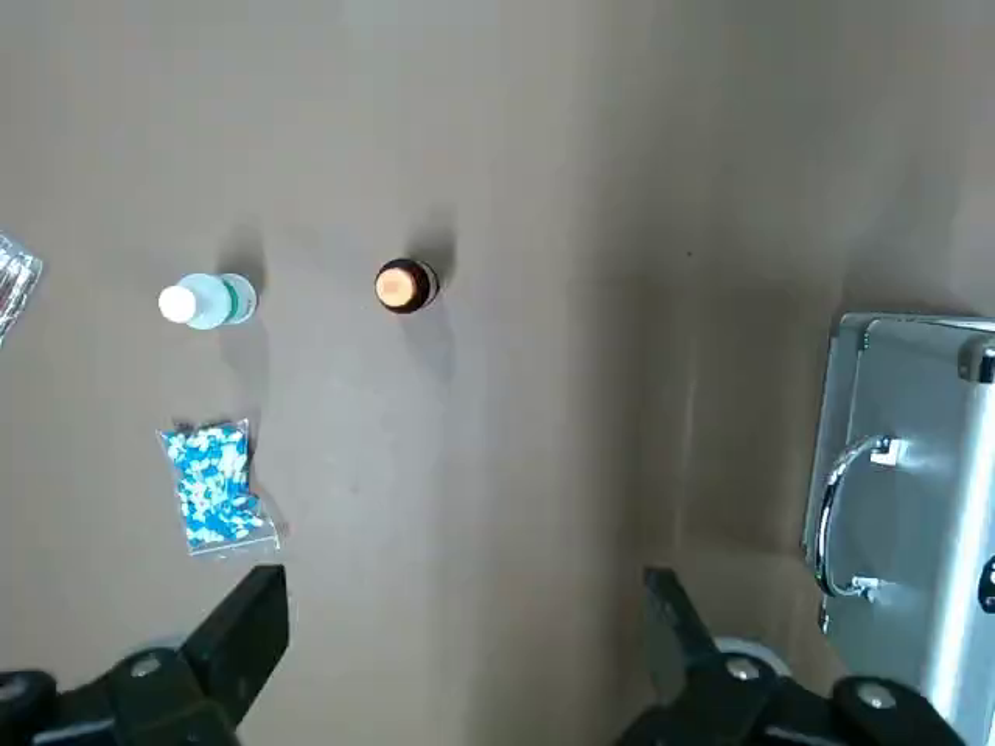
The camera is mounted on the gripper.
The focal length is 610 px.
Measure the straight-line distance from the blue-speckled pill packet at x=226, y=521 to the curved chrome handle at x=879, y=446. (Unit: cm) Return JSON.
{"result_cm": 56.1}

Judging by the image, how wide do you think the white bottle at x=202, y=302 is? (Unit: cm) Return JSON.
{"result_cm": 4.5}

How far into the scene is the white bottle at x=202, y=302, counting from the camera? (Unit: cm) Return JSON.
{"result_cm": 47.5}

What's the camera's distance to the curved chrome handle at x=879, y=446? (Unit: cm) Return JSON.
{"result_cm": 38.5}

